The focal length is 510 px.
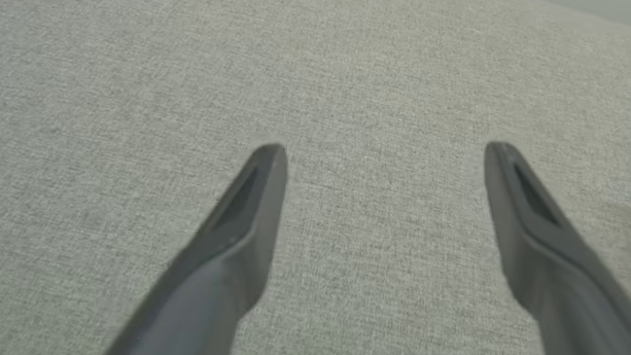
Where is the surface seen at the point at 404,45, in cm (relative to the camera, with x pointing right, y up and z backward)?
(5.8, 8.7, -31.9)

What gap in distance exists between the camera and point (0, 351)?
0.182 m

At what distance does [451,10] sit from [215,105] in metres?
0.208

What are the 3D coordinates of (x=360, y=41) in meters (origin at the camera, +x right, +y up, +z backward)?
(0.029, 0.088, -0.315)

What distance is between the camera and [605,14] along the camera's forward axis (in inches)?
24.77

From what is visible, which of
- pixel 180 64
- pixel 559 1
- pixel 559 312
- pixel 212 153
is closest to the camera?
pixel 559 312

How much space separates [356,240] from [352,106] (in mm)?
84

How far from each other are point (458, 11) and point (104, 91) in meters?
0.255

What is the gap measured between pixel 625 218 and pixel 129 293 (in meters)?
0.233

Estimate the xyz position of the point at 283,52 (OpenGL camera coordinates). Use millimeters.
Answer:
(-19, 74, -296)

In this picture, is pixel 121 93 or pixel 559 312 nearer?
pixel 559 312

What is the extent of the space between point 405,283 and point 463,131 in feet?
0.335

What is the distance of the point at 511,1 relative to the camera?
1.345ft

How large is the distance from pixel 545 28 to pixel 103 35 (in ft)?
1.040

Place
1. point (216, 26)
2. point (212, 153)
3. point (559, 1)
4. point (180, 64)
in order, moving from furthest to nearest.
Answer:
point (559, 1)
point (216, 26)
point (180, 64)
point (212, 153)

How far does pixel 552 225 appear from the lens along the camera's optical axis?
7.8cm

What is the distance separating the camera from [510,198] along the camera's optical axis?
3.36 inches

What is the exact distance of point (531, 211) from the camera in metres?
0.081

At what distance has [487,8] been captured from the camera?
0.382 m

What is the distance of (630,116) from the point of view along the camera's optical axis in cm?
30.4

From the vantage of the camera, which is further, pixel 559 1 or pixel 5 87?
pixel 559 1

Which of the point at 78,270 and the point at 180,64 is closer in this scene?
the point at 78,270

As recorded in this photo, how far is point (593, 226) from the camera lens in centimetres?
24.0
